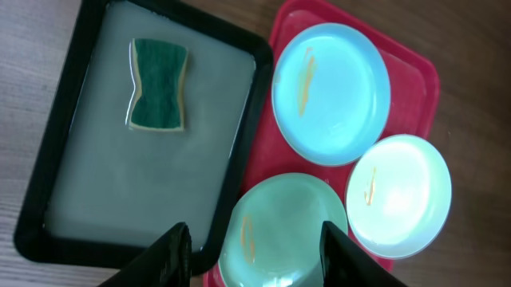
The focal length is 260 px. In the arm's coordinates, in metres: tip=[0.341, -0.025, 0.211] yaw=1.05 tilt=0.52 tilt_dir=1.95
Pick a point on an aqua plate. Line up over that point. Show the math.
Aqua plate: pixel (330, 92)
Where the gripper would land: (192, 161)
Offset right in the image ≈ 0.189 m
Offset up in the image ≈ 0.090 m
Image right, in the arm's axes = (cos(yaw), sin(yaw)) = (cos(1.05), sin(1.05)) = (0.498, 0.867)
Image up, in the arm's axes = (-sin(yaw), cos(yaw)) = (-0.867, 0.498)
Move = offset right × image right + offset up × image up = 0.189 × (0.498, 0.867) + 0.090 × (-0.867, 0.498) = (0.016, 0.209) m
Target = tip + move = (0.341, -0.025) + (0.016, 0.209) = (0.357, 0.184) m
Distance to move = √(0.016² + 0.209²) = 0.210 m
Lined up already (within 0.02 m)? 0.210 ≥ 0.02, so no
